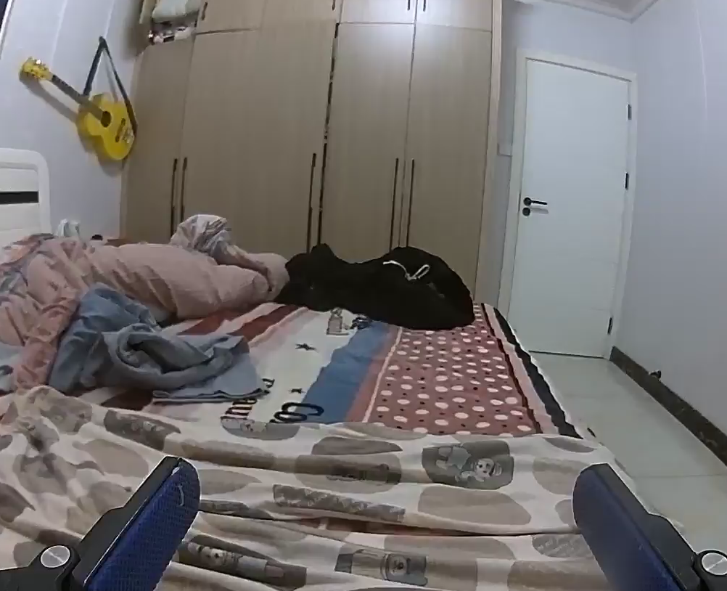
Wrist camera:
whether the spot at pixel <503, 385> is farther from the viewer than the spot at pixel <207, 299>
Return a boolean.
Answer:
false
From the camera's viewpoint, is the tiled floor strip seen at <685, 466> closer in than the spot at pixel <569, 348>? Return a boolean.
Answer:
true
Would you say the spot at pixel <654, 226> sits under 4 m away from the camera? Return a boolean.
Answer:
true
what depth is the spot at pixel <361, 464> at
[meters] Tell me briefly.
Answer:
It's 0.45 m away.
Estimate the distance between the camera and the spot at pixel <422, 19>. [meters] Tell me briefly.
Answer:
Roughly 2.06 m.
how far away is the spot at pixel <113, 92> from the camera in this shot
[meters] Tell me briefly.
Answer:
Depth: 2.15 m.
